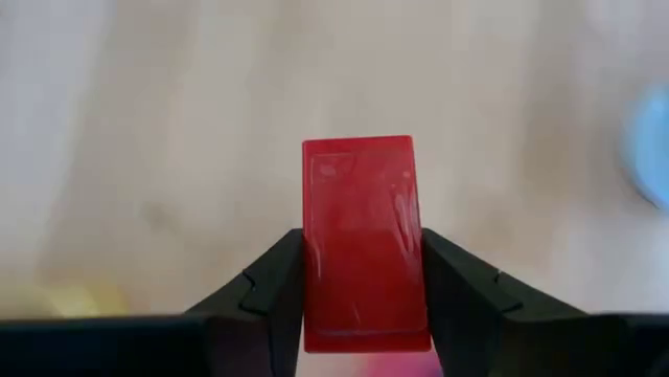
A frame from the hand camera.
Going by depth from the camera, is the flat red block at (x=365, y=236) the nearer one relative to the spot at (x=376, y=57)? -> yes
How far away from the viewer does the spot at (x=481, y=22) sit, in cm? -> 24.6
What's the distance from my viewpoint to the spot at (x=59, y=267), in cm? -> 18.4
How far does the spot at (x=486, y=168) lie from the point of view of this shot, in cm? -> 23.9
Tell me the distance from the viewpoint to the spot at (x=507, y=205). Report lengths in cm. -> 24.0
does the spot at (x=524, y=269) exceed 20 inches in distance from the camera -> no
